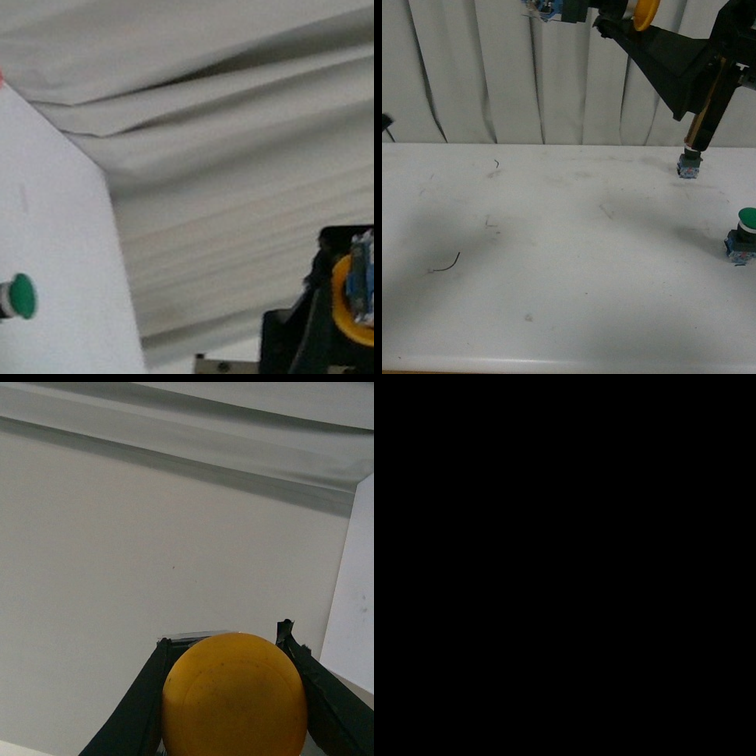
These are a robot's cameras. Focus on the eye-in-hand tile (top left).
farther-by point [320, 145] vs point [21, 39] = 405 mm
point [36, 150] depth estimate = 824 mm
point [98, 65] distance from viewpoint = 764 mm
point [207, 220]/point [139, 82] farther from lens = point [207, 220]
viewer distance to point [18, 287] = 498 mm
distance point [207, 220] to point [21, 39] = 608 mm
